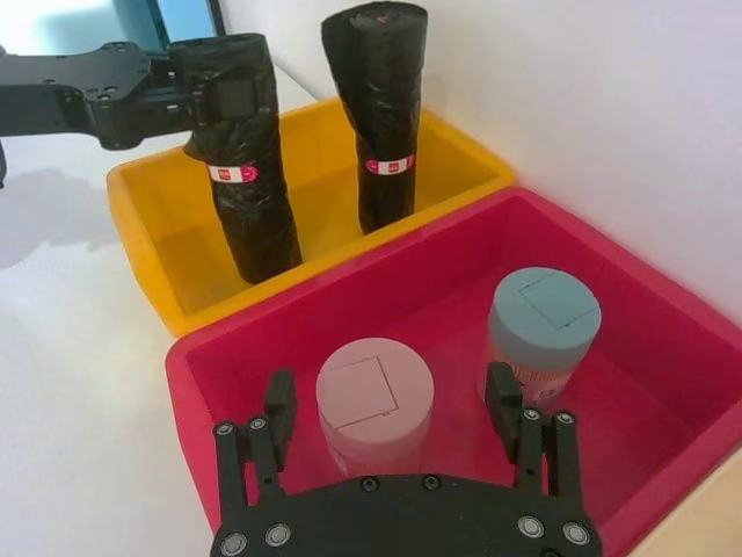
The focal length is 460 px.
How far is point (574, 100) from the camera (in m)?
0.253
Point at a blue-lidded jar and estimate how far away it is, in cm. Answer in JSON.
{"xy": [544, 319], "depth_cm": 20.4}
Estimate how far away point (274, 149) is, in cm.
27.0
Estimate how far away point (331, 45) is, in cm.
24.9
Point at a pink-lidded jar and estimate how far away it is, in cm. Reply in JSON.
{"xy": [373, 400], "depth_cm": 18.1}
